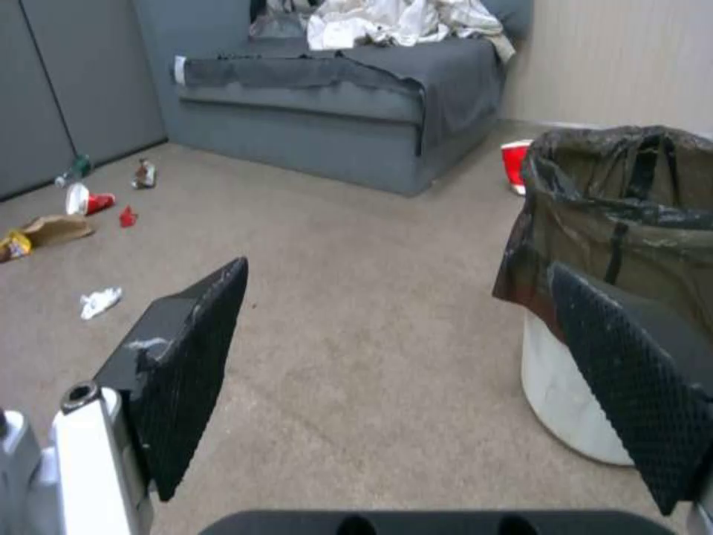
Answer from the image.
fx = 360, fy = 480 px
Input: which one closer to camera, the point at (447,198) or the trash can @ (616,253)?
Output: Pretty sure it's the trash can @ (616,253).
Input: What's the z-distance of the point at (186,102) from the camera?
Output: The depth is 1548 millimetres.
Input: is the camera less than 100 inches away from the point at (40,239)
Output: yes
